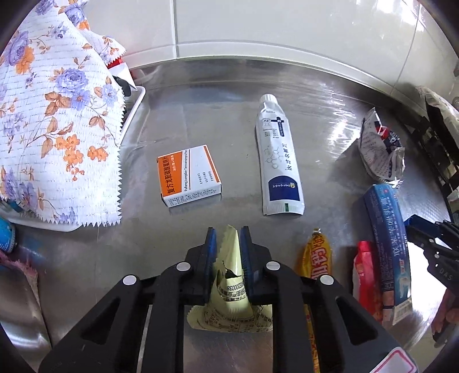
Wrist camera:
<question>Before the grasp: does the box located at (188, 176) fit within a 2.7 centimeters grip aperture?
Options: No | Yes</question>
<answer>No</answer>
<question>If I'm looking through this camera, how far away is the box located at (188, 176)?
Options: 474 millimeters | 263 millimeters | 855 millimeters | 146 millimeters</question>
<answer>146 millimeters</answer>
